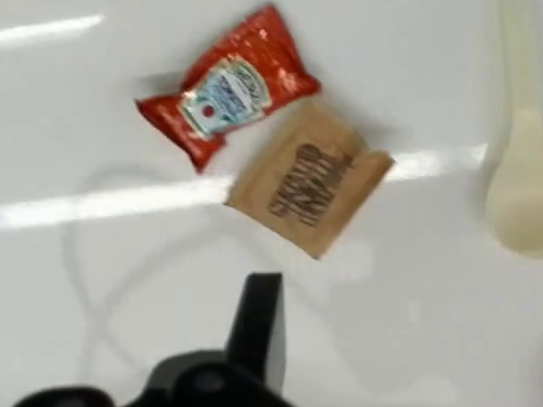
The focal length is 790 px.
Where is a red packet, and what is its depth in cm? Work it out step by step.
Position in the image: (272, 59)
Edges: (164, 132), (295, 46)
Span in the image = sqrt((295 - 164)^2 + (132 - 46)^2) = 157 px
True span: about 6.2 cm
Depth = focal length * true span / span in the image = 790 * 6.2 / 157 = 31.2 cm
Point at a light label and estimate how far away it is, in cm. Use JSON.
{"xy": [225, 96], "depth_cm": 31.3}
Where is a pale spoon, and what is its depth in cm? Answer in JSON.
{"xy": [529, 204], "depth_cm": 33.0}
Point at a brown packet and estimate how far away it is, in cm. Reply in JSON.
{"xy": [308, 184], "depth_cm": 33.2}
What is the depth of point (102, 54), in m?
0.32
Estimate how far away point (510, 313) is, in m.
0.37
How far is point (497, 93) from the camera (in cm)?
32.5
